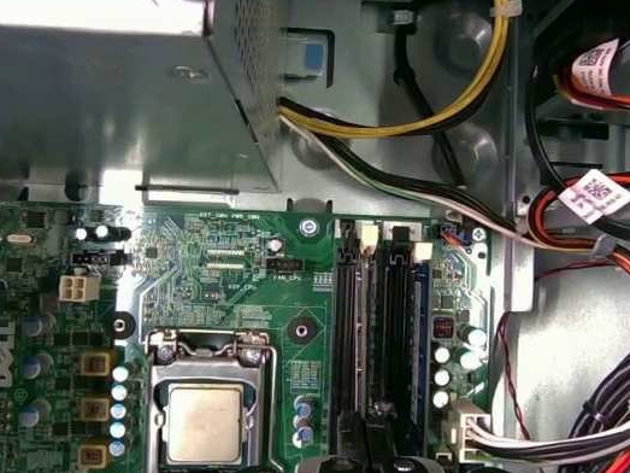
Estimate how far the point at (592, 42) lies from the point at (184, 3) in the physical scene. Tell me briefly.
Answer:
141 mm or so.
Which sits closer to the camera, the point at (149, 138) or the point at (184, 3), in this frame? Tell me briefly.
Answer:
Should be the point at (184, 3).
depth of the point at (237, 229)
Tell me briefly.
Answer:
It's about 202 mm away.
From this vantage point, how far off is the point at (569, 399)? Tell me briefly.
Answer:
I'd say 217 mm.
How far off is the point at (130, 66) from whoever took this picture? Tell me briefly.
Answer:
Approximately 73 mm.
